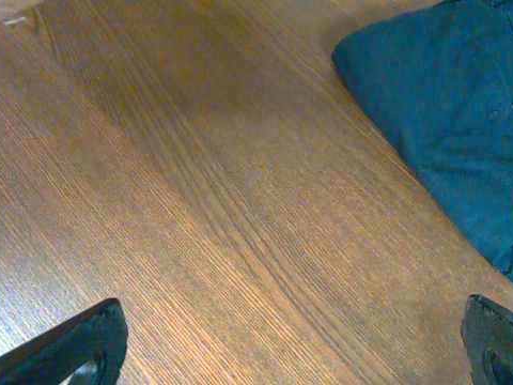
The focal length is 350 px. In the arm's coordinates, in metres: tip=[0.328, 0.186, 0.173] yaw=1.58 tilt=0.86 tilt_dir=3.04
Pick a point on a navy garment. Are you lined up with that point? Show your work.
Navy garment: at (508, 127)
Going straight down, the gripper lands at: (263, 330)
Error right in the picture ≈ 0.217 m
Error up in the picture ≈ 0.177 m
Picture right, in the arm's axes = (cos(yaw), sin(yaw)) = (cos(1.58), sin(1.58)) = (-0.009, 1.000)
Picture up, in the arm's axes = (-sin(yaw), cos(yaw)) = (-1.000, -0.009)
Move = error right × picture right + error up × picture up = 0.217 × (-0.009, 1.000) + 0.177 × (-1.000, -0.009) = (-0.179, 0.215) m
Target = tip + move = (0.328, 0.186) + (-0.179, 0.215) = (0.149, 0.401) m
Distance to move = √((-0.179)² + 0.215²) = 0.280 m
Lined up (within 0.02 m)? 0.280 ≥ 0.02, so no
